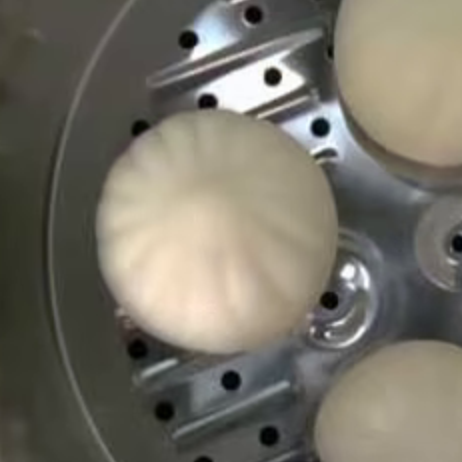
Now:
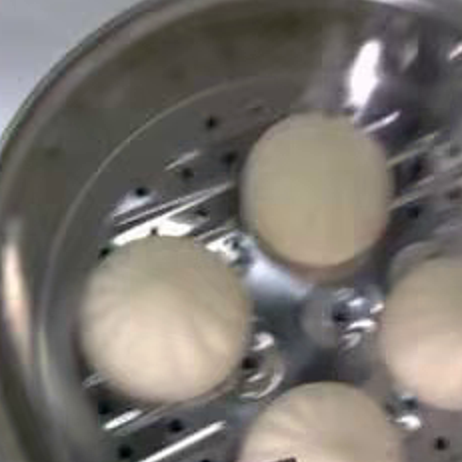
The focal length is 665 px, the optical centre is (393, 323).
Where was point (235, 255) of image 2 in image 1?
[319, 143]
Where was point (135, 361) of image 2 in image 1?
[169, 300]
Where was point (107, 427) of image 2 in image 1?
[141, 375]
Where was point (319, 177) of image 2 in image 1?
[452, 31]
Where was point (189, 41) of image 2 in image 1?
out of view
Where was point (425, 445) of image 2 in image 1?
out of view
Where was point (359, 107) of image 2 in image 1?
out of view
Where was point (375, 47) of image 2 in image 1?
out of view
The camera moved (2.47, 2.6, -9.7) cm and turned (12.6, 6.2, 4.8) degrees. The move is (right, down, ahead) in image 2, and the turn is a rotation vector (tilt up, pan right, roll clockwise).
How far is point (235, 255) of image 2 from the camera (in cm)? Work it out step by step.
Same point in image 1: (319, 143)
Lens distortion: small
Without the rotation = (319, 143) rotated by (-12.6, -6.2, -4.8) degrees = (240, 301)
Parallax in y = 301 - 255 = 46 px
Pixels from centre = 301 - 323 = -22 px
Depth = (focal length * move down - pixels from centre * move ahead) / parallax = (665 * 2.6 - (-22) * (-9.7)) / 46 = (1729 - 213.4) / 46 = 1515.6 / 46 = 32.9 cm
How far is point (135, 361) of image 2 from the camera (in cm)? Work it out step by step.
Same point in image 1: (169, 300)
Lens distortion: small
Without the rotation = (169, 300) rotated by (-12.6, -6.2, -4.8) degrees = (85, 473)
Parallax in y = 473 - 361 = 112 px
Pixels from centre = 473 - 323 = 150 px
Depth = (focal length * move down - pixels from centre * move ahead) / parallax = (665 * 2.6 - 150 * (-9.7)) / 112 = (1729 - (-1455)) / 112 = 3184 / 112 = 28.4 cm
